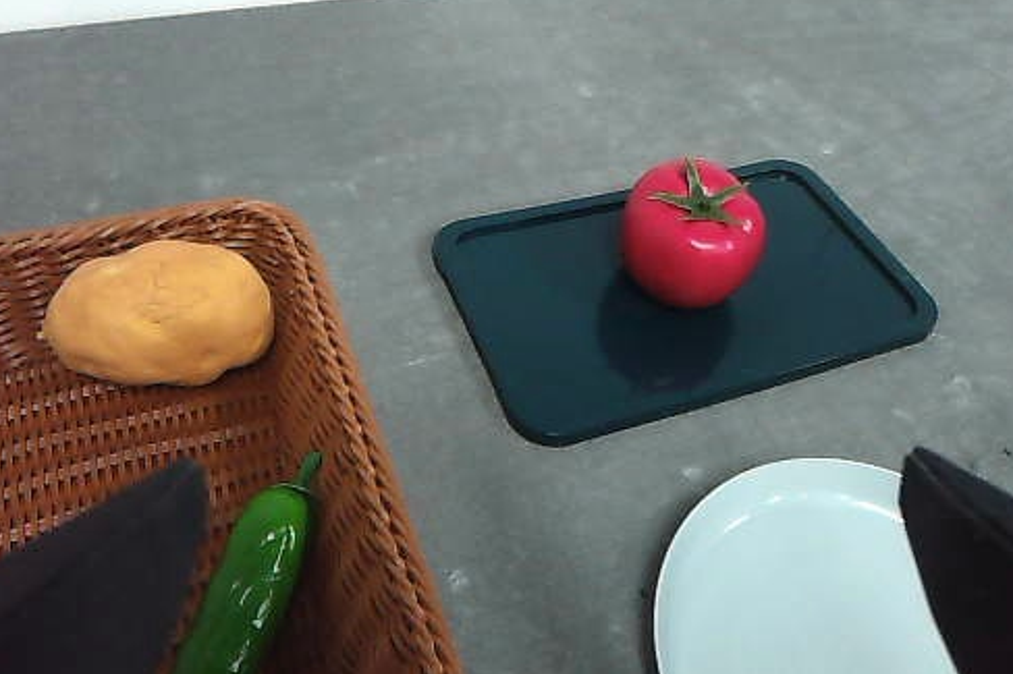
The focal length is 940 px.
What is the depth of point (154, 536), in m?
0.108
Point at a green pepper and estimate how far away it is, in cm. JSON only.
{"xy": [245, 606], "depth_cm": 34.5}
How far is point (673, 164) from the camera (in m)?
0.532
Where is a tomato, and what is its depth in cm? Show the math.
Location: (692, 229)
Edge pixels: (637, 180), (742, 286)
Span in pixels = sqrt((742 - 637)^2 + (286 - 180)^2) = 149 px
Physical span ≈ 8.3 cm
Distance from the camera = focal length * physical span / span in pixels = 940 * 8.3 / 149 = 52.4 cm
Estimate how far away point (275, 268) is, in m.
0.455
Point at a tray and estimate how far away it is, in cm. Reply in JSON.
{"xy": [812, 303], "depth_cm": 54.9}
